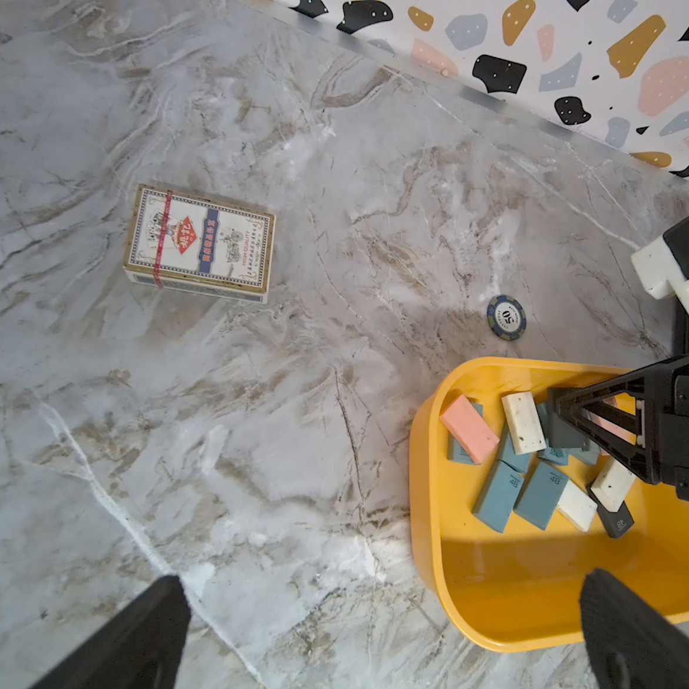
**If the image were mirrored left to right before planning, on which side, left or right, would the poker chip near (506, 313) appear?
A: right
B: left**
B

**From the camera's view, is it false that the poker chip near (506, 313) is to the right of the gripper?
A: yes
B: no**
B

**After a vertical flip (top swapped with bottom), which half of the image would the storage box near (200, 244) be in, right or left?
A: left
B: right**
A

